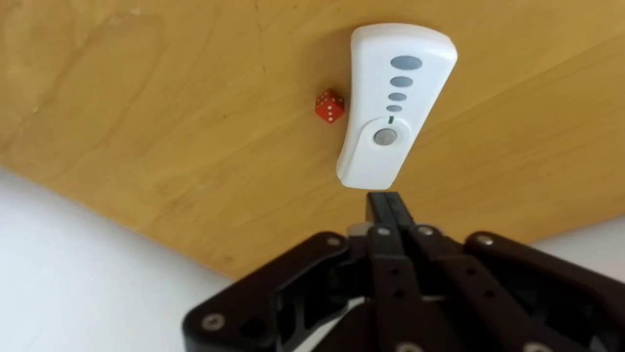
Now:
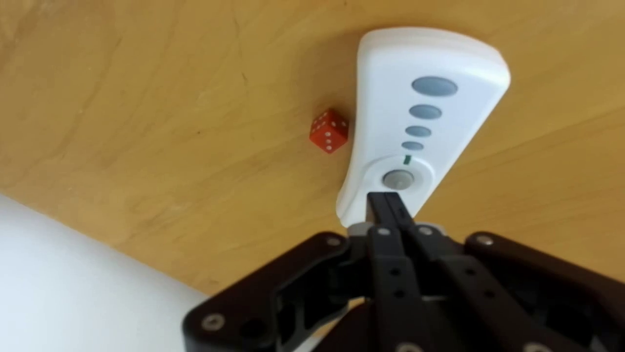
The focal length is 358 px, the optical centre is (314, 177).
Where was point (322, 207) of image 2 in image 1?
[325, 174]
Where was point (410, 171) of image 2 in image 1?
[393, 129]
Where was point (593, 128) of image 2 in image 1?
[522, 91]
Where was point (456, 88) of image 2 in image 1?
[421, 63]
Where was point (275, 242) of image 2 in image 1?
[284, 211]
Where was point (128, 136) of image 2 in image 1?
[165, 124]
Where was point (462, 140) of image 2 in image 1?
[429, 102]
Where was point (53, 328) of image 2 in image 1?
[89, 309]
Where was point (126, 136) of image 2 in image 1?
[163, 124]
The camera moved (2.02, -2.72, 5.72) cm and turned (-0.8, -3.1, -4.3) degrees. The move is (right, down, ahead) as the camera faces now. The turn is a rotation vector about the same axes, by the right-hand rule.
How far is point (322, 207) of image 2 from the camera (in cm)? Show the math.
In image 1: (325, 174)
Lens distortion: small
With the camera's turn undone = (325, 174) rotated by (0.8, 3.1, 4.3) degrees = (345, 171)
Disparity in y = 171 - 207 = -36 px
Pixels from centre = 171 - 177 = -6 px
Depth = (focal length · move down - pixels from centre · move ahead) / disparity = (358 · (-2.72) - (-6) · 5.72) / (-36) = (-973.76 - (-34.32)) / (-36) = -939.44 / (-36) = 26.1 cm
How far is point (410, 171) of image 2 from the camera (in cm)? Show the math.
In image 1: (393, 129)
Lens distortion: small
With the camera's turn undone = (393, 129) rotated by (0.8, 3.1, 4.3) degrees = (417, 130)
Disparity in y = 130 - 171 = -41 px
Pixels from centre = 130 - 177 = -47 px
Depth = (focal length · move down - pixels from centre · move ahead) / disparity = (358 · (-2.72) - (-47) · 5.72) / (-41) = (-973.76 - (-268.84)) / (-41) = -704.92 / (-41) = 17.2 cm
